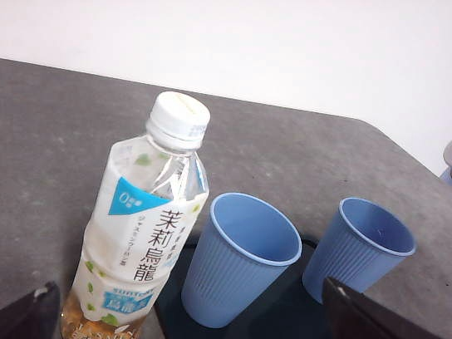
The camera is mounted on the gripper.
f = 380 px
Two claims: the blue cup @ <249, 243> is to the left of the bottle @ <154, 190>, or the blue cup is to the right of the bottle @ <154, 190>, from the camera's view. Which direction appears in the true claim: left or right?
right

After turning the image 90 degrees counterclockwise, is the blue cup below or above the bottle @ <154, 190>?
above

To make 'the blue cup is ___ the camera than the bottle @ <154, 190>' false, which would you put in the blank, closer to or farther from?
closer to

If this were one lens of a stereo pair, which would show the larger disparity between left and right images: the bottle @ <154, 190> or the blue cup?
the bottle

